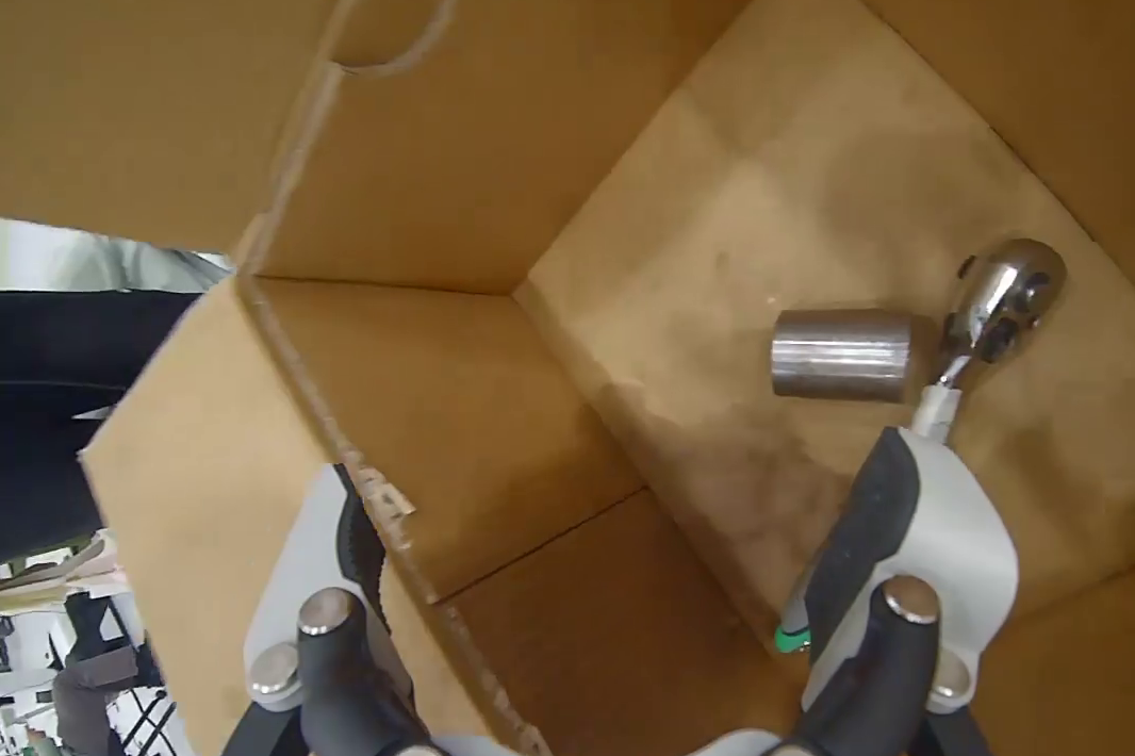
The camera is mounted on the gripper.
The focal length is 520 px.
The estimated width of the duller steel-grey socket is 3.9 centimetres.
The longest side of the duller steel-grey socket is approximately 7.0 centimetres.
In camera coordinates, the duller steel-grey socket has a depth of 20.9 centimetres.
